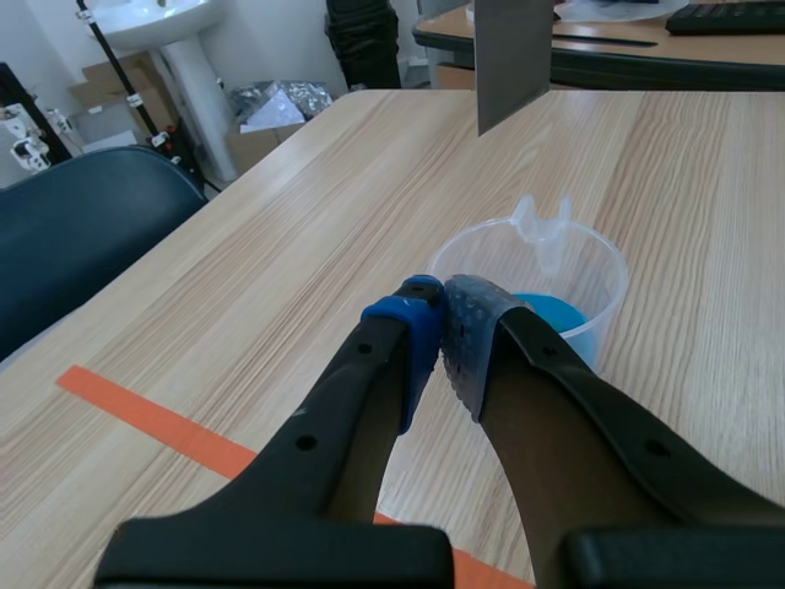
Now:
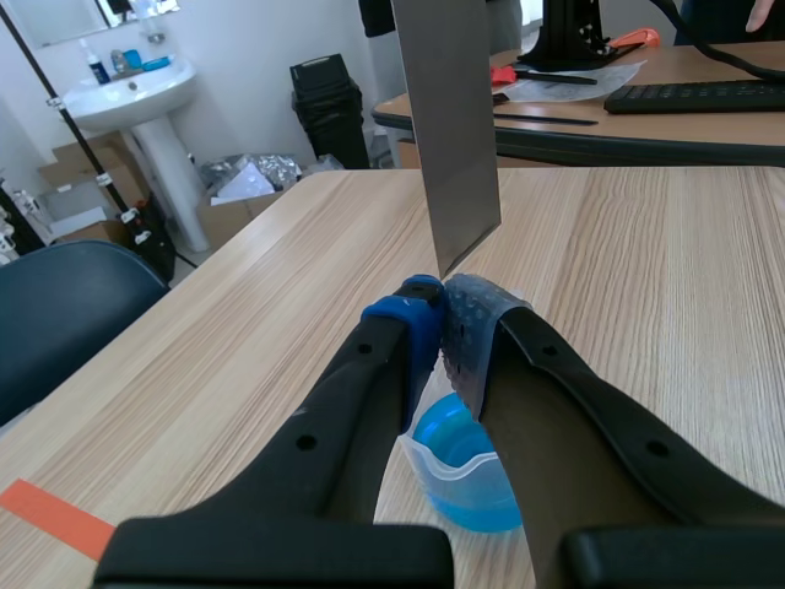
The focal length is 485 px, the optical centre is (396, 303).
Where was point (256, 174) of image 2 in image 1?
[287, 102]
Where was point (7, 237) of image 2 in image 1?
[43, 155]
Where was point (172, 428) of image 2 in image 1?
[215, 326]
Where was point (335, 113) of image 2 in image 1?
[369, 39]
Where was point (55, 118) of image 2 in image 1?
[85, 34]
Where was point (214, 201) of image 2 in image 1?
[243, 129]
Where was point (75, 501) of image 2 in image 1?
[128, 385]
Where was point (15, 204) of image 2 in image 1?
[48, 122]
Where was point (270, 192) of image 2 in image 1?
[300, 121]
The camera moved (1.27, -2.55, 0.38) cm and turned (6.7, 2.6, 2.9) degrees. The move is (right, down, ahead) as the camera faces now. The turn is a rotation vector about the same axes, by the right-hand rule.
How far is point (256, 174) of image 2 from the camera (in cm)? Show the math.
In image 1: (287, 102)
Lens distortion: small
Corrected for the turn = (287, 102) rotated by (-6.7, -2.6, -2.9) degrees = (260, 170)
Shift in x = 260 - 256 = 4 px, too small to triangulate
Depth ≈ 216.4 cm
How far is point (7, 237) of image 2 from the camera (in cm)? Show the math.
In image 1: (43, 155)
Lens distortion: small
Corrected for the turn = (43, 155) rotated by (-6.7, -2.6, -2.9) degrees = (12, 230)
Shift in y = 230 - 237 = -7 px, too small to triangulate
Depth ≈ 144.9 cm
